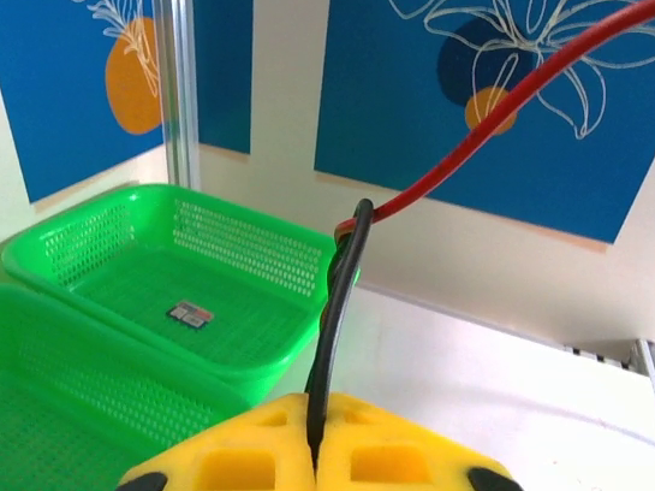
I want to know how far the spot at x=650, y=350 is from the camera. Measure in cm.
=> About 63.5cm.
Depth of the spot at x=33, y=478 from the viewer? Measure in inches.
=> Estimated at 15.7in.
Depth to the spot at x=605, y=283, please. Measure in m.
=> Roughly 0.636m from the viewpoint.
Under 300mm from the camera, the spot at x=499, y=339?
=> No.
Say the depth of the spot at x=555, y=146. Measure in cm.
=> Approximately 58.2cm.
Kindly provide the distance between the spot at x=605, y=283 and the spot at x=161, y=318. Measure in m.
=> That's roughly 0.579m.
